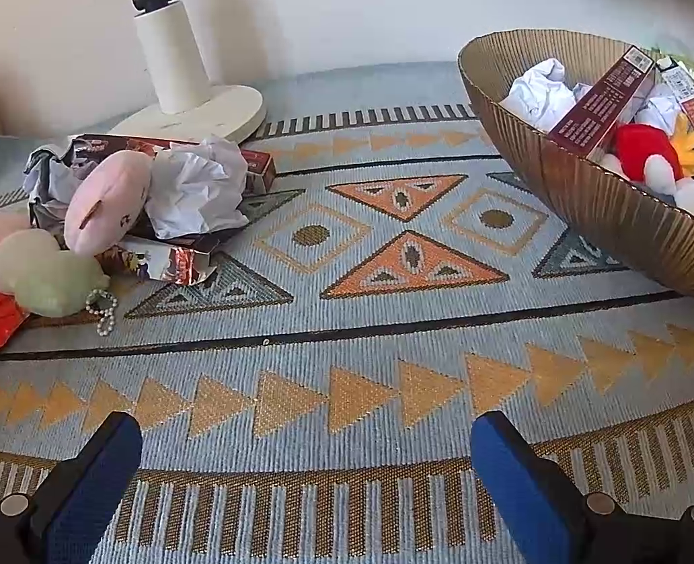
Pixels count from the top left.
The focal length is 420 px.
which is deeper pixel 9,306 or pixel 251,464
Pixel 9,306
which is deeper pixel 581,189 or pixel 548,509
Pixel 581,189
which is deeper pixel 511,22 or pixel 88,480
Pixel 511,22
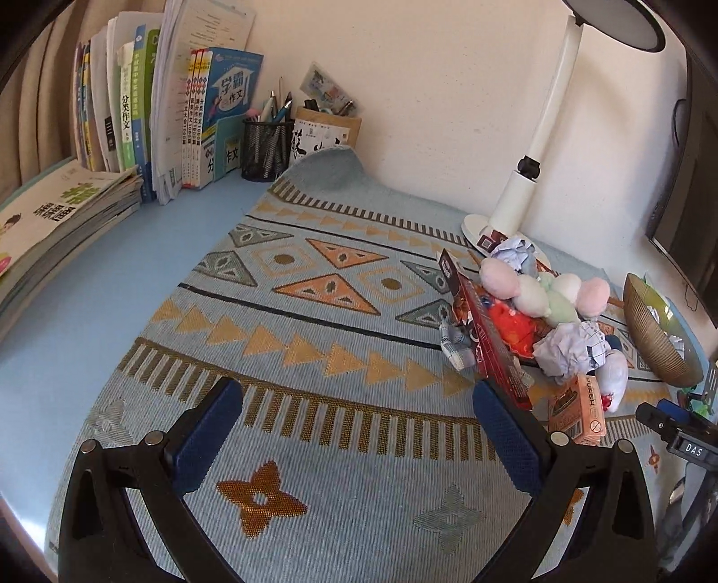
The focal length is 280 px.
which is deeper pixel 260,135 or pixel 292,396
Pixel 260,135
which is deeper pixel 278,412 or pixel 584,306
Pixel 584,306
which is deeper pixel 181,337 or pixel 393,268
Pixel 393,268
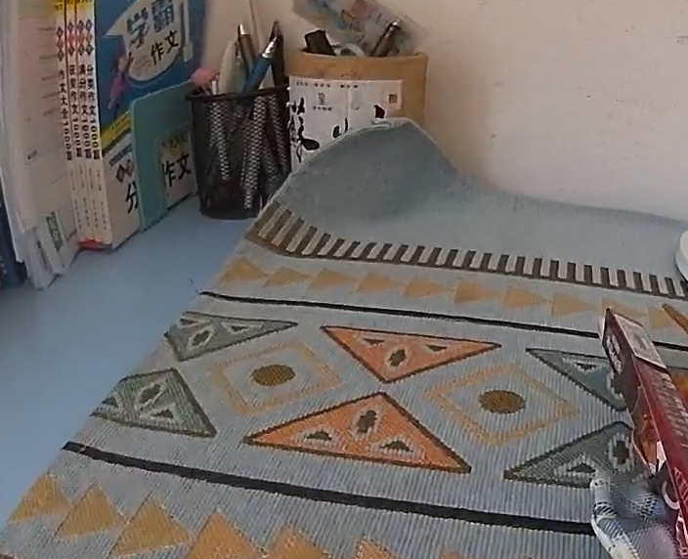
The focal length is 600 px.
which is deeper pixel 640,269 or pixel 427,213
Pixel 427,213
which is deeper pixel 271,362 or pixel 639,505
Pixel 271,362
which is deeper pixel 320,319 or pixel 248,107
Pixel 248,107
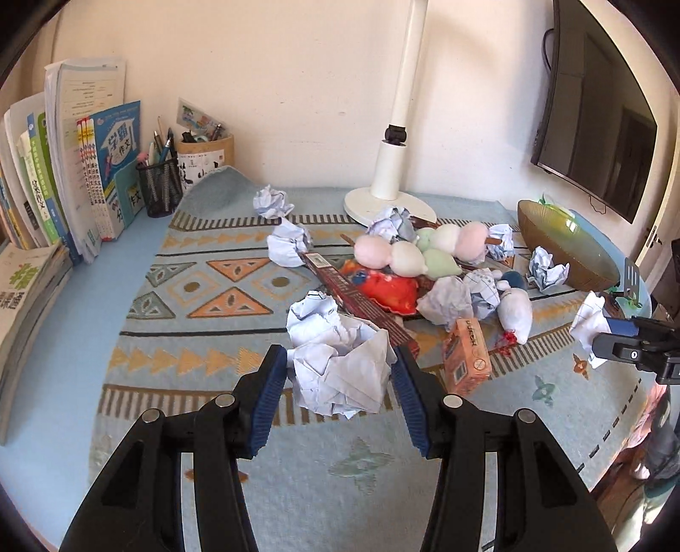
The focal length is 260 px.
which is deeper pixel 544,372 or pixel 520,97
Pixel 520,97
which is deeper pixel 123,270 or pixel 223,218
Pixel 223,218
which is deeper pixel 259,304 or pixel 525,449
Pixel 259,304
